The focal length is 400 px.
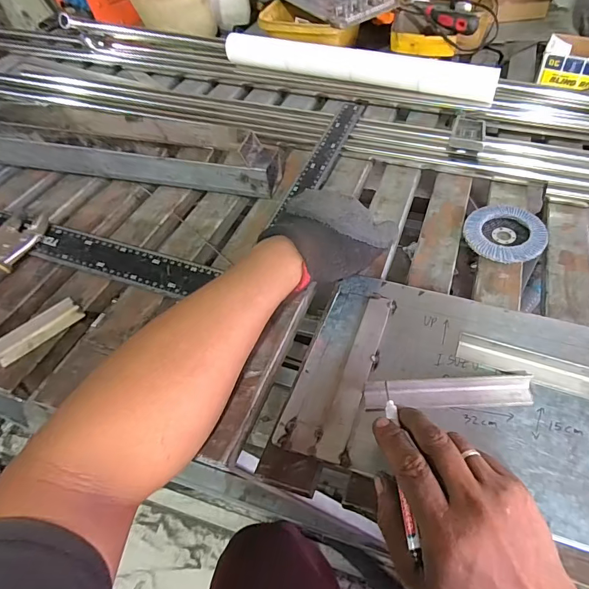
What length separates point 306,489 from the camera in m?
0.336

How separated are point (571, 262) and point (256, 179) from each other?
403 mm

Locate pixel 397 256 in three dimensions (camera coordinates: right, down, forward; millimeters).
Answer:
(142, -52, 517)

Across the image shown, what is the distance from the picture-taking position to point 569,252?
42.8cm

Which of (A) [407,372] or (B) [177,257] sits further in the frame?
(B) [177,257]

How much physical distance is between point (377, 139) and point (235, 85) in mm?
339

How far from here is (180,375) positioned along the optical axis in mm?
333

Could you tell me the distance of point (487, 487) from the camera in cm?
24.5

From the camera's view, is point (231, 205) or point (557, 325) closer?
point (557, 325)

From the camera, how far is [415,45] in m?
0.639

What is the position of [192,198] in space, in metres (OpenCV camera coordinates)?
(-0.136, -0.138, 0.597)

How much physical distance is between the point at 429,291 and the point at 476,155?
24.9 cm

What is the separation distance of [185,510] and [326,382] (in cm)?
97.6

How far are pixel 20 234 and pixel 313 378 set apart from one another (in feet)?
1.353

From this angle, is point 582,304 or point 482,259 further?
point 482,259

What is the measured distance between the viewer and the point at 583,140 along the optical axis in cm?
56.0

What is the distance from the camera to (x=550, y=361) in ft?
1.107

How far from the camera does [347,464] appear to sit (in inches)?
13.09

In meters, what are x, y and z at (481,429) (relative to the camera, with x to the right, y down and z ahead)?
(0.163, 0.116, 0.327)

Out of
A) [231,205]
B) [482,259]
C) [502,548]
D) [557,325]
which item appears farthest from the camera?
[231,205]

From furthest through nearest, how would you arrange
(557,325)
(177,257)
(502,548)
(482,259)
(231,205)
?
(231,205) → (177,257) → (482,259) → (557,325) → (502,548)

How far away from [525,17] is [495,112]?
422mm

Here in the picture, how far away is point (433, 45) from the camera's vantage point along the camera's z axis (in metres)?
0.636
